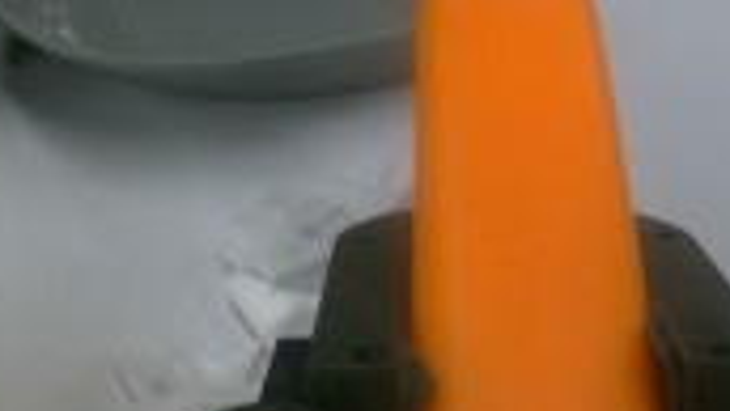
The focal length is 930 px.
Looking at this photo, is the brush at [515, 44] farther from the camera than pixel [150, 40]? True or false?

false

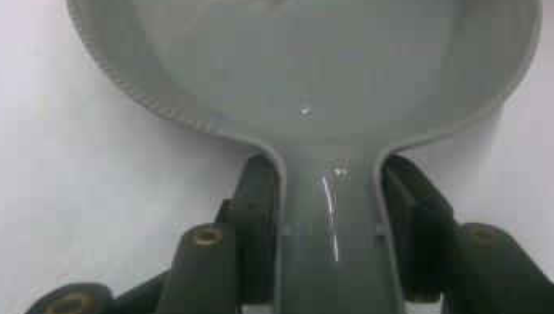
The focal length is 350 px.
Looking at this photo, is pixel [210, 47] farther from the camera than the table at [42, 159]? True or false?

true

